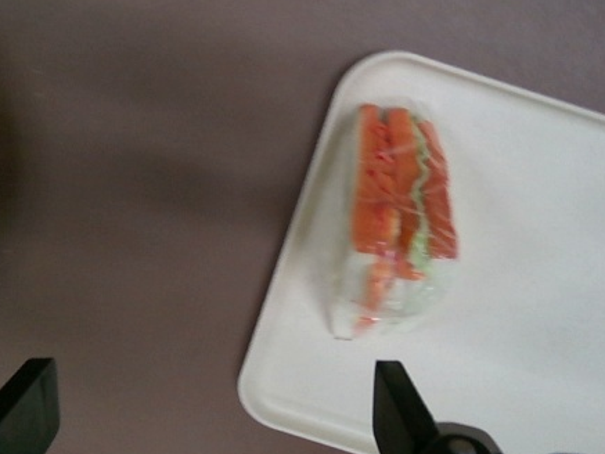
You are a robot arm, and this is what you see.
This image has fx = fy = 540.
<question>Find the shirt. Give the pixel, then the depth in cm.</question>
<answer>I can't tell, because I don't see any shirt.</answer>
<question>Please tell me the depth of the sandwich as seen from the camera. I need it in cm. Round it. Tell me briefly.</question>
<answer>28 cm or so.</answer>
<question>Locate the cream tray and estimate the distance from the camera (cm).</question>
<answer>[562, 327], 36 cm</answer>
